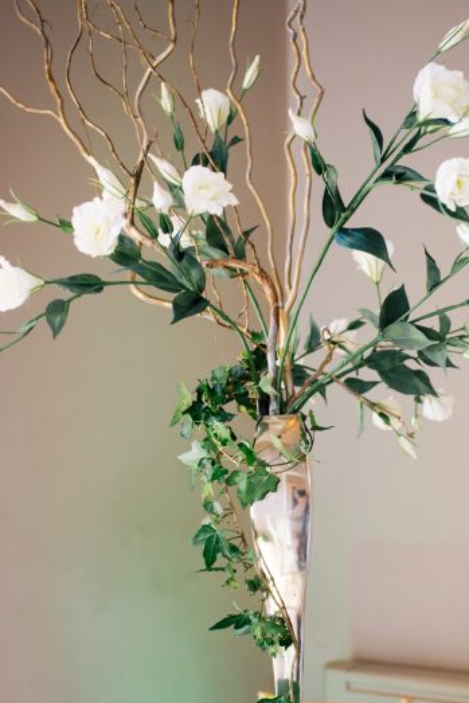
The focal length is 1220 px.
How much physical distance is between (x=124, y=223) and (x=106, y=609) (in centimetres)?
222

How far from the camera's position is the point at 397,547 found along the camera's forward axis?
12.3 feet

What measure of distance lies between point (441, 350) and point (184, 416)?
35 cm

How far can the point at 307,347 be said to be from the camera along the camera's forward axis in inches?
67.1

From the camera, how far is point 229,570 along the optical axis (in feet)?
5.15

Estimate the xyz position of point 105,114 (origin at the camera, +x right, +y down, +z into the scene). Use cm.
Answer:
(-38, -69, 370)

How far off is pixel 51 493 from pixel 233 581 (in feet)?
6.46

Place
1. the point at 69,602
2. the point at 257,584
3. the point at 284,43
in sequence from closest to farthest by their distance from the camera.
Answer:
the point at 257,584
the point at 69,602
the point at 284,43

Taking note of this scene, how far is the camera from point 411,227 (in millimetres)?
3857

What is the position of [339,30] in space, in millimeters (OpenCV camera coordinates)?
(340, -1028, 4027)

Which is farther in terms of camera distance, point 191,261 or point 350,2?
point 350,2

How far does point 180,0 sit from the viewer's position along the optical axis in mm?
3946

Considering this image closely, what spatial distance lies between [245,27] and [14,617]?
2.07 meters

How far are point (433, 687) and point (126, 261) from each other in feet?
7.41

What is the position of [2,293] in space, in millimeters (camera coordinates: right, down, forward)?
(-309, -75, 1651)

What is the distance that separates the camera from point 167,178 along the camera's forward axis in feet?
5.43

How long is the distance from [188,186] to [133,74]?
2310 mm

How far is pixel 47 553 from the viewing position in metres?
3.44

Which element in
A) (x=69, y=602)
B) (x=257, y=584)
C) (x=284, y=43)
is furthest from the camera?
(x=284, y=43)

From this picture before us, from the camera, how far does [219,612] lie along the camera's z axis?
385 cm

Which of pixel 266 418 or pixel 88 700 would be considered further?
pixel 88 700

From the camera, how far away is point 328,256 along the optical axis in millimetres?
4059

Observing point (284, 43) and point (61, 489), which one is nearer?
point (61, 489)
